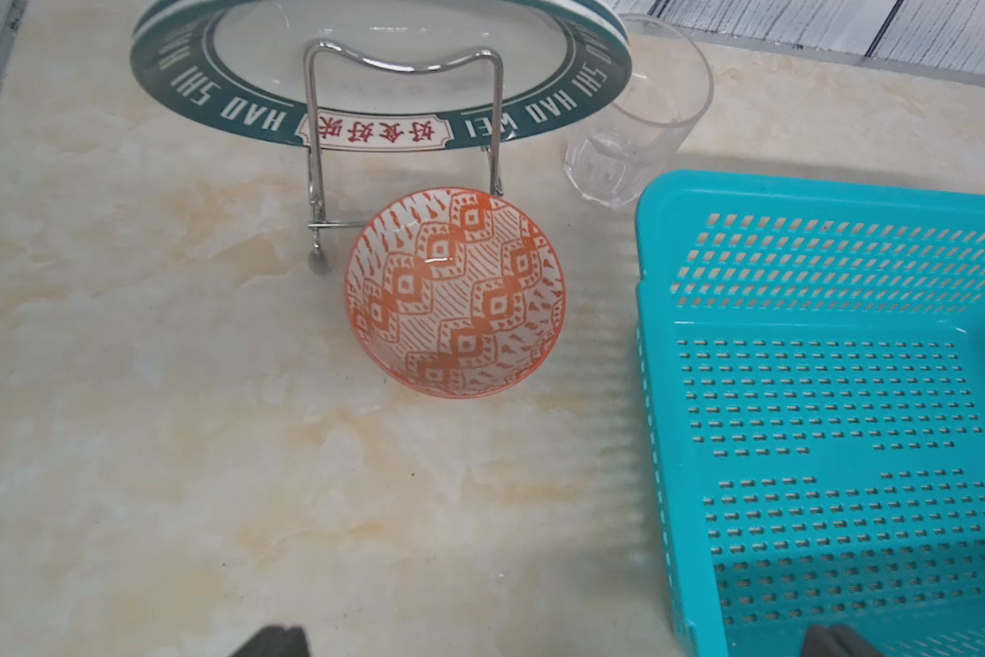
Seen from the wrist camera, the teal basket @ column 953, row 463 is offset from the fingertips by 289 mm to the right.
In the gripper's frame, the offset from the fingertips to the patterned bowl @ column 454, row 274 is 52 mm to the left, 29 mm down and 247 mm forward.
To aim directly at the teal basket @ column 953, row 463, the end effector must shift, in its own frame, down.
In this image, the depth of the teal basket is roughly 374 mm.
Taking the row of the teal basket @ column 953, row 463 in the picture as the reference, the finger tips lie below it.
